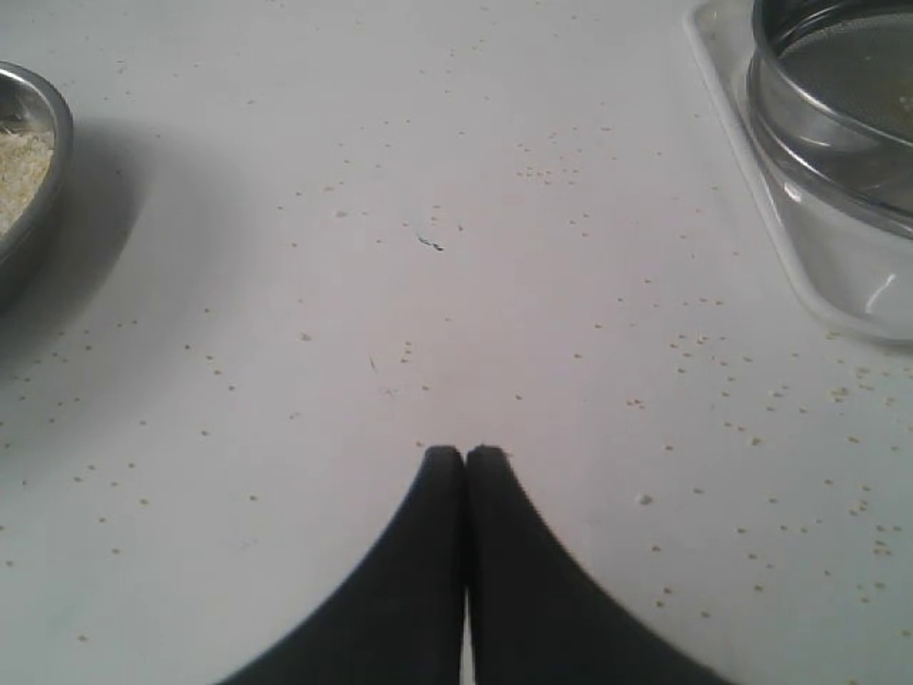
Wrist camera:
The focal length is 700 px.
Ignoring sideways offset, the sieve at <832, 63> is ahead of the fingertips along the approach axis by 12 in.
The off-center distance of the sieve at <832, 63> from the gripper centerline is 8 in right.
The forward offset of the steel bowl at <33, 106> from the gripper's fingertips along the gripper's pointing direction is 11 in.
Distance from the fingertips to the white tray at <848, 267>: 10 in.
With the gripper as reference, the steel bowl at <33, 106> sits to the left.
